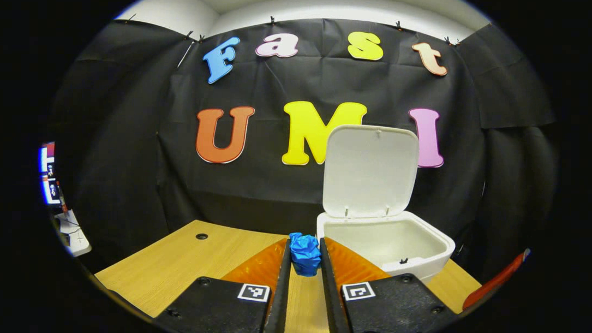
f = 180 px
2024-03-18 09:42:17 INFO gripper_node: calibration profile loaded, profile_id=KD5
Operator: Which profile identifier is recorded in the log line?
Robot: The recorded profile identifier is KD5.
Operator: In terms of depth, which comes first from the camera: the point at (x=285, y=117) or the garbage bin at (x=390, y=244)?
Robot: the garbage bin at (x=390, y=244)
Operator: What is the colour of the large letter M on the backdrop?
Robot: Yellow
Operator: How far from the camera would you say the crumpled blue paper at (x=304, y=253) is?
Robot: 118mm
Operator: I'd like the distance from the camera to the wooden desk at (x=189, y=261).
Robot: 381mm
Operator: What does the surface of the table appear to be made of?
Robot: Light-coloured wood
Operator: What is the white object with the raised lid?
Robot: An open container
